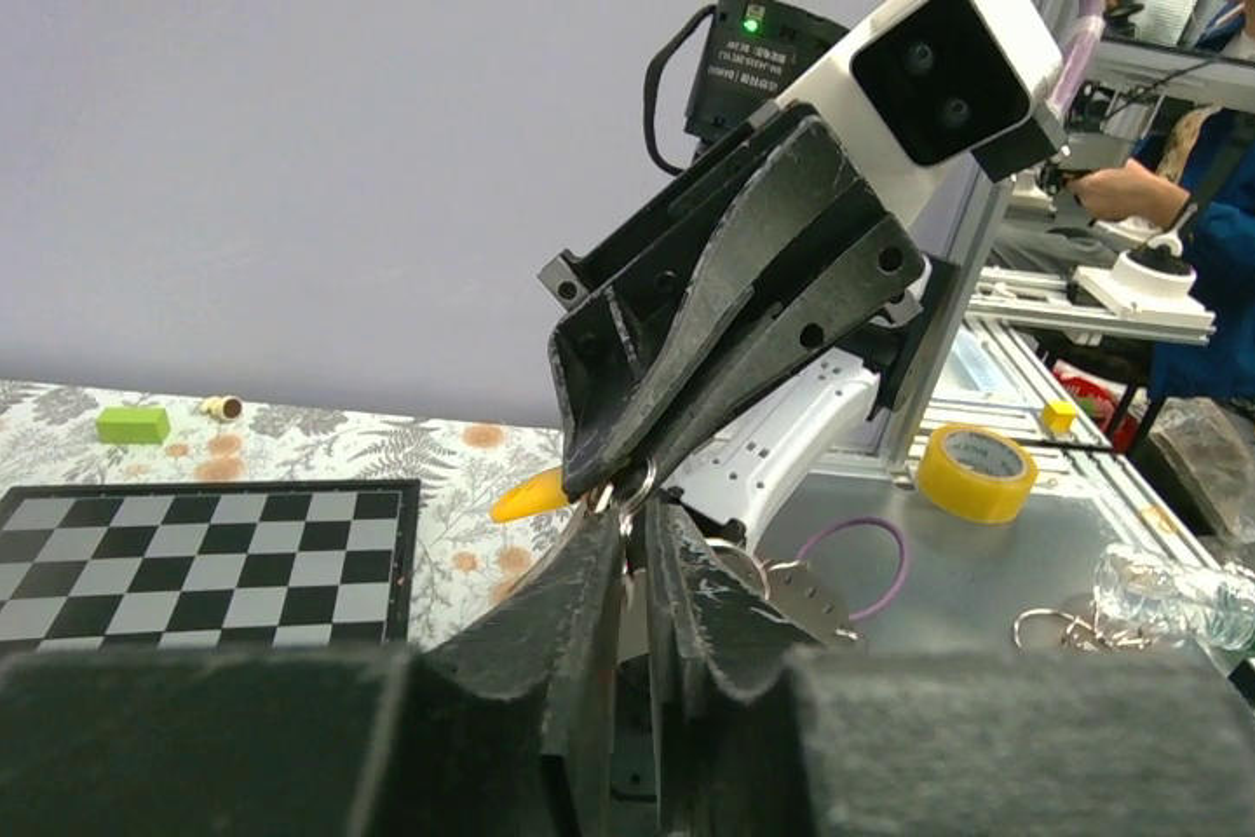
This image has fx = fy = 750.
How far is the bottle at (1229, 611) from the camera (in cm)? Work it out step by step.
Physical size ≈ 6.5 cm
Opposite edges: (1221, 648), (1239, 573)
Size in pixels = √((1239 - 1221)² + (648 - 573)²) = 77 px
Distance from the camera = focal length · physical size / size in pixels = 750 · 6.5 / 77 = 63.3 cm
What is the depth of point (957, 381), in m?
0.969
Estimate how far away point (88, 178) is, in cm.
65.6
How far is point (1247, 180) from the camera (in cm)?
126.3
